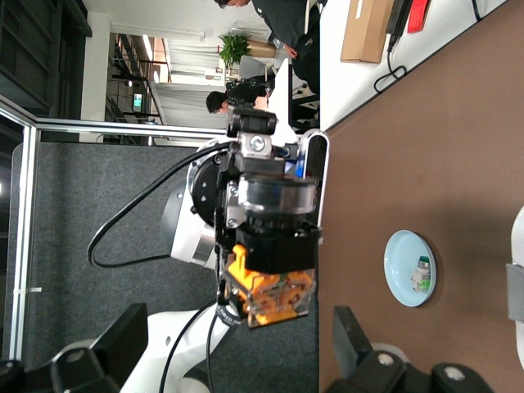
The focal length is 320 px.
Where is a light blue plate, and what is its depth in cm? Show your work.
Location: (406, 246)
Edge pixels: (410, 231), (410, 306)
Apparent span = 306 - 231 = 75 px
Actual span ≈ 18.0 cm
Distance from the camera = focal length × actual span / apparent span = 320 × 18.0 / 75 = 76.8 cm
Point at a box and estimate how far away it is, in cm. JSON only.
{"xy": [368, 16], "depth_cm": 89.4}
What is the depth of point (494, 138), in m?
0.566
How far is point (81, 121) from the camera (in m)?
1.206
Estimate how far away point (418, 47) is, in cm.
77.4
